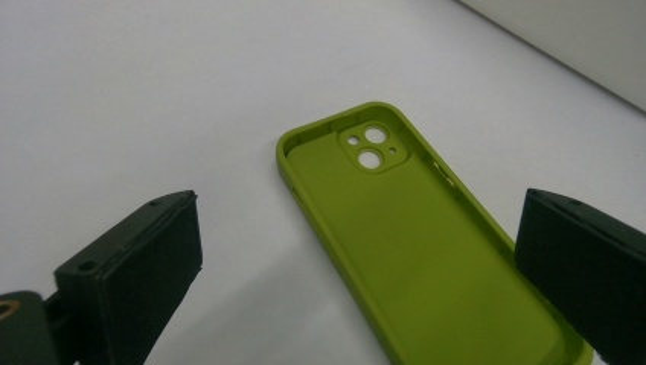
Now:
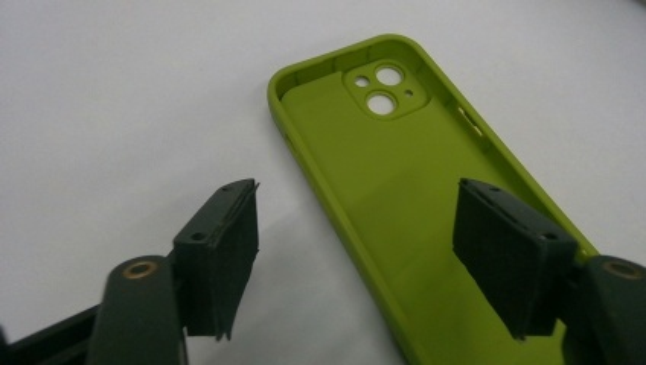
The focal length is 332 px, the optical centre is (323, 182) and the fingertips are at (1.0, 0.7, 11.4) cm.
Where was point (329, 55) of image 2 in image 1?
[326, 120]
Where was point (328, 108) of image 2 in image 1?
[326, 163]
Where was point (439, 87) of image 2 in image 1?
[417, 144]
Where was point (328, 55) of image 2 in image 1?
[325, 120]
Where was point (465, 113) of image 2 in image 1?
[439, 167]
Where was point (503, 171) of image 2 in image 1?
[472, 215]
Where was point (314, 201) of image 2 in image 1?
[317, 243]
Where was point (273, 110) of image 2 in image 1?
[281, 166]
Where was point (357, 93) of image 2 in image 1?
[349, 150]
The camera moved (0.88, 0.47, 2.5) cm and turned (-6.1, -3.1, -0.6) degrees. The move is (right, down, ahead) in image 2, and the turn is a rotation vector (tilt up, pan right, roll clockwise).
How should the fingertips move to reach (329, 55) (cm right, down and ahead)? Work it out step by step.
Same point in image 1: (326, 120)
Lens distortion: small
Without the rotation = (326, 120) rotated by (6.1, 3.1, 0.6) degrees = (345, 82)
Parallax in y = 82 − 55 = 27 px
Pixels from centre = 82 − 182 = -100 px
Depth = (focal length × move down − pixels from centre × move ahead) / parallax = (332 × 0.47 − (-100) × 2.5) / 27 = (156.04 − (-250)) / 27 = 406.04 / 27 = 15.0 cm
Right of the camera = (x − centre x) × depth / focal length = (329 − 323) × 15.0 / 332 = 0.3 cm
Down from the camera = (y − centre y) × depth / focal length = (55 − 182) × 15.0 / 332 = -5.7 cm
From the fingertips = (right, down, depth) − fingertips = (0.3, -5.7, 15.0) − (1.0, 0.7, 11.4) = (-0.7, -6.4, 3.6) cm
Would the fingertips close on that exact spot? no
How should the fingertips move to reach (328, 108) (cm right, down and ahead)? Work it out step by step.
Same point in image 1: (326, 163)
Lens distortion: small
Without the rotation = (326, 163) rotated by (6.1, 3.1, 0.6) degrees = (345, 127)
Parallax in y = 127 − 108 = 19 px
Pixels from centre = 127 − 182 = -55 px
Depth = (focal length × move down − pixels from centre × move ahead) / parallax = (332 × 0.47 − (-55) × 2.5) / 19 = (156.04 − (-137.5)) / 19 = 293.54 / 19 = 15.4 cm
Right of the camera = (x − centre x) × depth / focal length = (328 − 323) × 15.4 / 332 = 0.2 cm
Down from the camera = (y − centre y) × depth / focal length = (108 − 182) × 15.4 / 332 = -3.4 cm
From the fingertips = (right, down, depth) − fingertips = (0.2, -3.4, 15.4) − (1.0, 0.7, 11.4) = (-0.8, -4.1, 4.0) cm
Would the fingertips close on that exact spot? no
